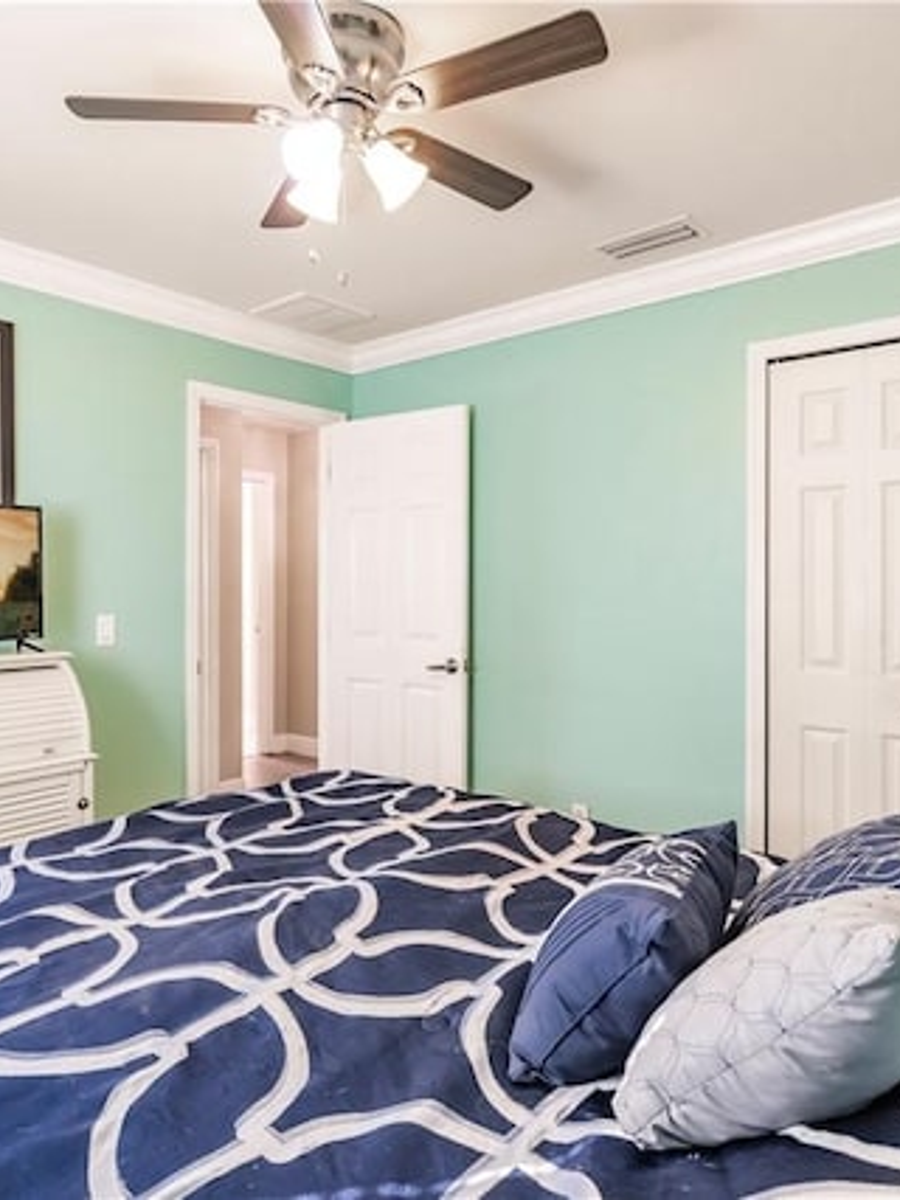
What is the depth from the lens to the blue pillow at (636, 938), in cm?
104.4
